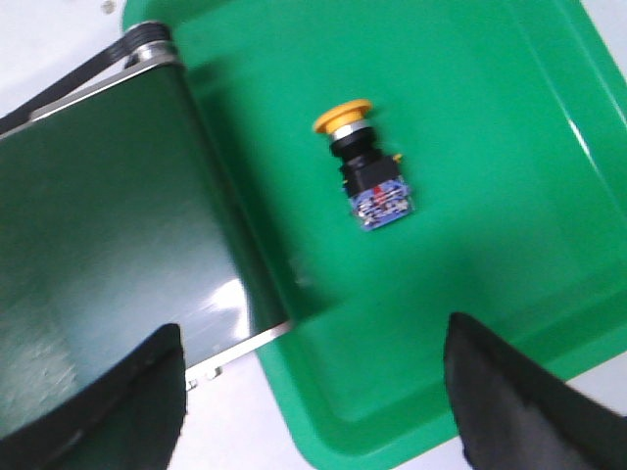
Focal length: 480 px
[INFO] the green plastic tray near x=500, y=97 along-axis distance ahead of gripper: 233 mm
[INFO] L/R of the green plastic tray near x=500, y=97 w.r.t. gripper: Right
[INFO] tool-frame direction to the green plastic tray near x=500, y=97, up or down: Up
